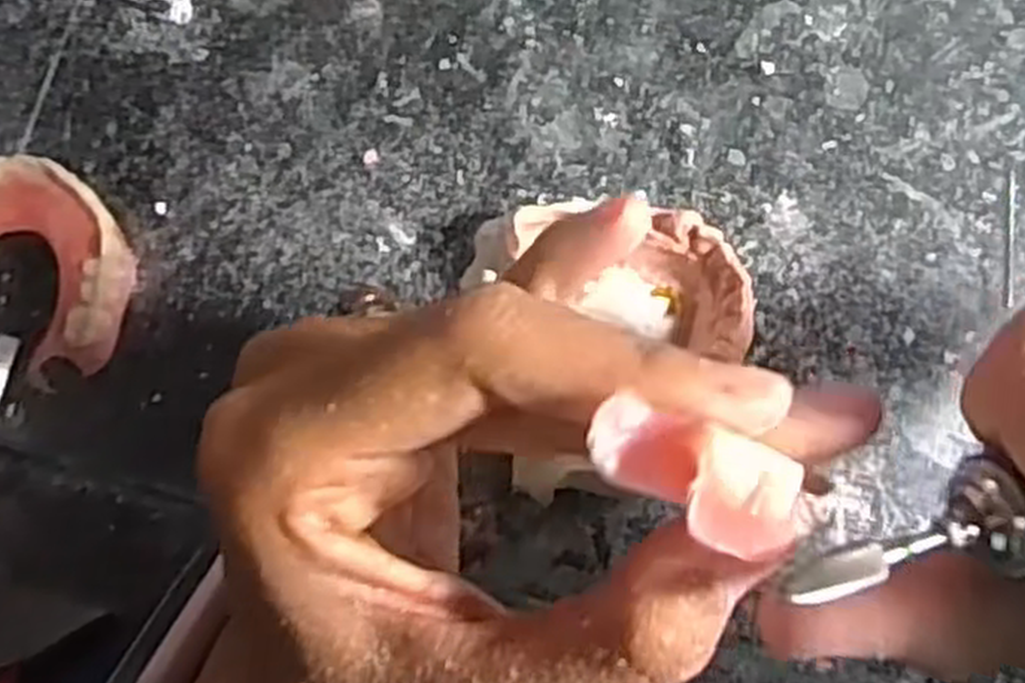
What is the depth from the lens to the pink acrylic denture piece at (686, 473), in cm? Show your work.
Edge pixels: (588, 430), (809, 529)
Real span across the line of sight ≈ 3.1 cm
Apparent span = √((809 - 588)² + (529 - 430)²) = 242 px
Focal length ≈ 1060 px
Distance from the camera = focal length · real span / apparent span = 1060 · 3.1 / 242 = 13.6 cm
